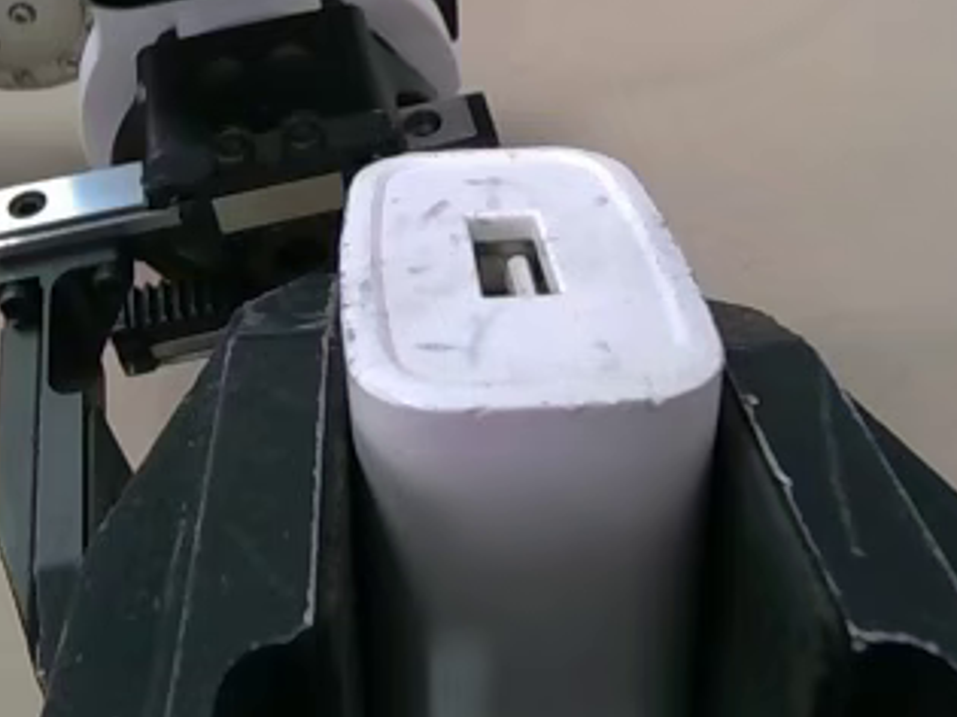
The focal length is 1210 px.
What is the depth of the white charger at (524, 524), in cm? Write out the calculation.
True size ≈ 1.9 cm
Edge pixels: (381, 526), (700, 522)
Apparent size = √((700 − 381)² + (526 − 522)²) = 319 px
Depth = focal length × true size ÷ apparent size = 1210 × 1.9 ÷ 319 = 7.2 cm
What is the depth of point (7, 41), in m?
0.259
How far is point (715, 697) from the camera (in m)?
0.071
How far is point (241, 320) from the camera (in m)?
0.082
